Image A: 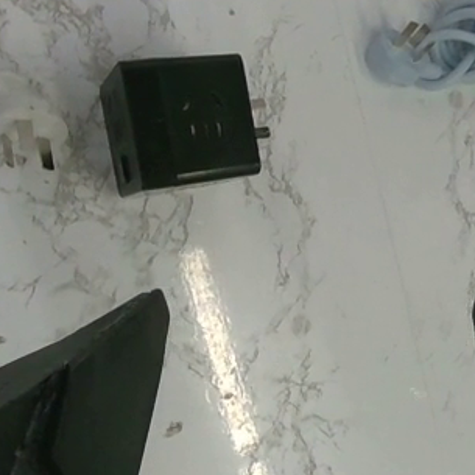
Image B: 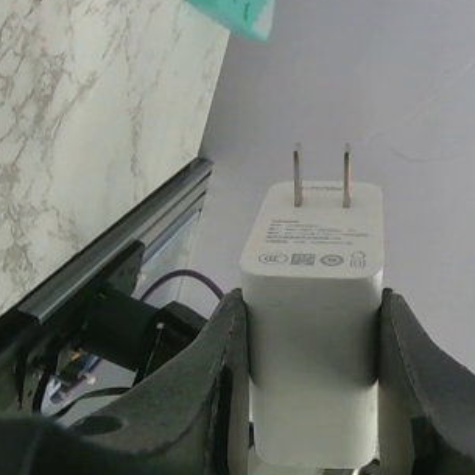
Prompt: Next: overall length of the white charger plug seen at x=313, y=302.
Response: About 7.2cm.

